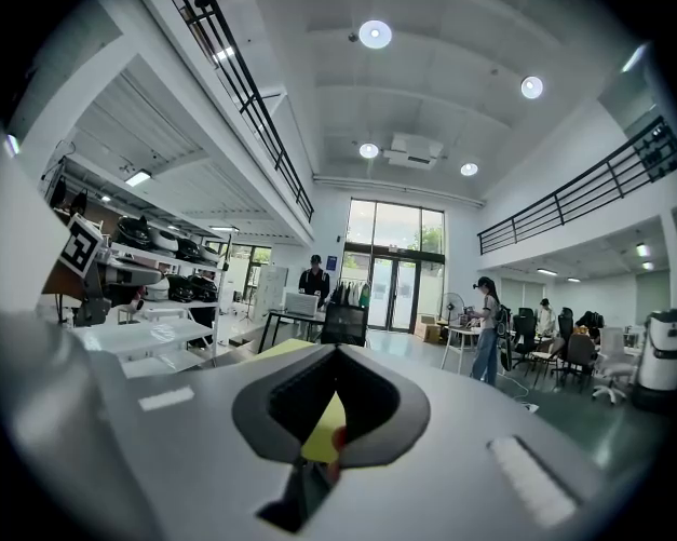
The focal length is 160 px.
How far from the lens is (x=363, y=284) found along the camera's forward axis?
191.02 inches

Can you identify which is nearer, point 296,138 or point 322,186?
point 296,138

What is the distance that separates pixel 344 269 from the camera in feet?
16.68

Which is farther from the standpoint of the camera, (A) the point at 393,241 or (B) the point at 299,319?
(A) the point at 393,241

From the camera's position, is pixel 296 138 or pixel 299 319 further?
pixel 296 138

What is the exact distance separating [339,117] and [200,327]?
5476 millimetres

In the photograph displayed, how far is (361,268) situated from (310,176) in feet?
11.00

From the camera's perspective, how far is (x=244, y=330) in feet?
11.48

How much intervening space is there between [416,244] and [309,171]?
4161 mm

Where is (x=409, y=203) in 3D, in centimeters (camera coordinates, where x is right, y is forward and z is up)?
(245.7, 512.8, 230.4)

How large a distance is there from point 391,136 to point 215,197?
4.82 meters

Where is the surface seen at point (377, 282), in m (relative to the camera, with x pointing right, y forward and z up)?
(1.207, 4.998, -0.371)

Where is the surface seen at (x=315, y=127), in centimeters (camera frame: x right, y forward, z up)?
(-63.8, 363.0, 394.0)

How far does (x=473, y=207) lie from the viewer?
15.787 feet

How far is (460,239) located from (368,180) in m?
3.64

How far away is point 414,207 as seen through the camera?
522.5 centimetres

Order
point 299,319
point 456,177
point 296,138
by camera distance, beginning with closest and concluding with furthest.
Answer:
point 299,319 < point 296,138 < point 456,177

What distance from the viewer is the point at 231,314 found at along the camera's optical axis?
4.59 meters

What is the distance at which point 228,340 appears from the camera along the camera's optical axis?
275.5 cm

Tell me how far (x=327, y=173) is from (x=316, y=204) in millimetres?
1182

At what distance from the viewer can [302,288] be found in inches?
111.88

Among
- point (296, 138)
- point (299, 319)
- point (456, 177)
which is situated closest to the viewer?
point (299, 319)

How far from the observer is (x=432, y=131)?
10.639 feet
